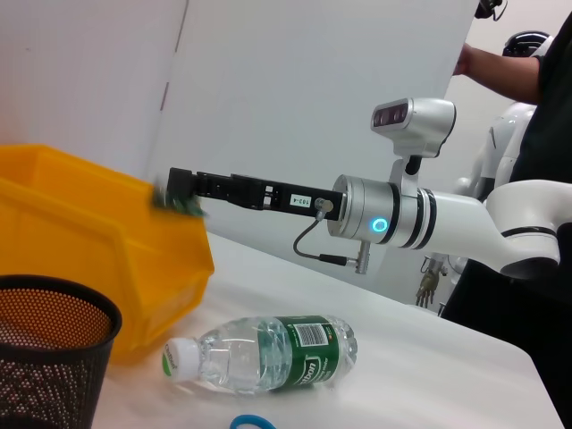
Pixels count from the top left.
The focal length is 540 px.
### Can you tell how far the bin at (99, 250) is from the camera? A rough figure will do. Tell me briefly.
41 cm.

### Please report the distance between the lens and pixel (424, 348). A rough figure will do. Tell me briefly.
About 66 cm.

### From this vantage point, how far off is pixel (435, 79)? A rough figure will do. Tell me briefly.
Roughly 78 cm.

### Please tell me the depth of pixel (111, 187) as seen from the camera. A rough figure will do. Tell me briefly.
Its depth is about 55 cm.

